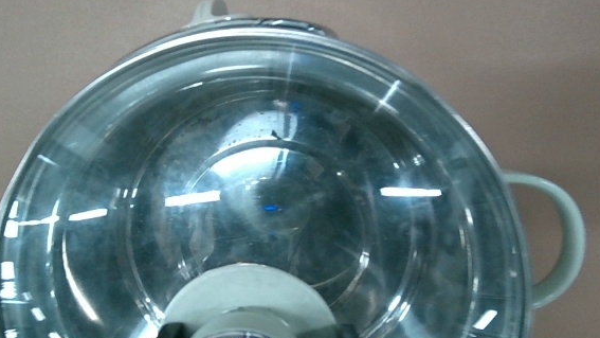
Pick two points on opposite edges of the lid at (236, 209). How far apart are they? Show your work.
Real size ≈ 22.4 cm
Edges: (0, 208), (515, 212)
Size in pixels = √((515 − 0)² + (212 − 208)²) = 515 px
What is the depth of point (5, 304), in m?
0.190
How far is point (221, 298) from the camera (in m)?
0.150
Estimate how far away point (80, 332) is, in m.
0.208
